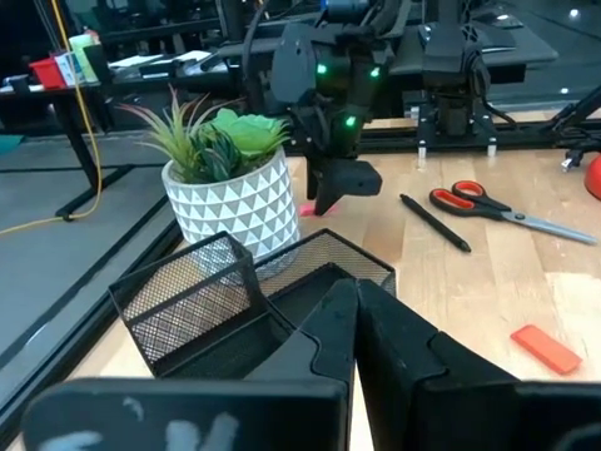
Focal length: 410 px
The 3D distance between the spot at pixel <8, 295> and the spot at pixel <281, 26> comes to 188.8 cm.
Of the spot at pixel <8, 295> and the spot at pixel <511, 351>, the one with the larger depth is the spot at pixel <8, 295>.
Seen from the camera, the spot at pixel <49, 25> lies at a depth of 318.7 cm.
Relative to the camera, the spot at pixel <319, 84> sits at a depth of 40.6 cm.
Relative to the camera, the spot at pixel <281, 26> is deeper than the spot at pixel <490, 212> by 55.8 cm.
